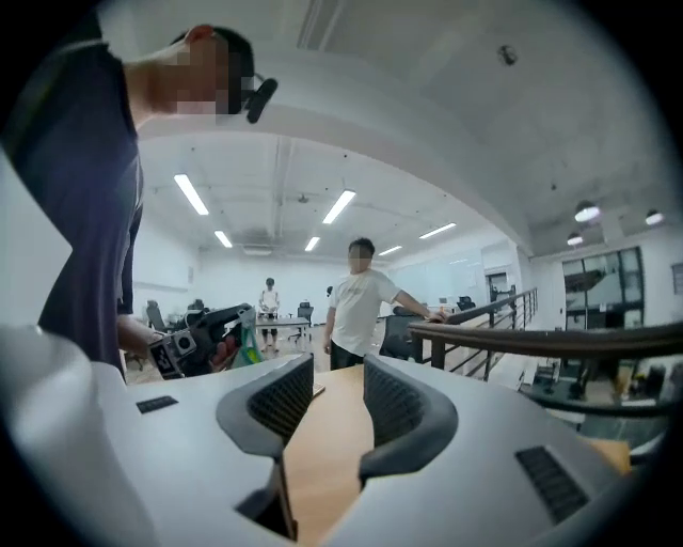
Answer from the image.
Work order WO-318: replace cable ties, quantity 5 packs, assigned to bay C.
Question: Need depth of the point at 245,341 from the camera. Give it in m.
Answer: 0.211

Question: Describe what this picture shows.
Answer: A fisheye view over a gripper's dark jaws shows a bright white office with people standing in it, desks and chairs, and a dark railing on the right.

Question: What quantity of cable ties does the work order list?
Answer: 5 packs

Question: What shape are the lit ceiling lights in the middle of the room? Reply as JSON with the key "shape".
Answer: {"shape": "long thin rectangle"}

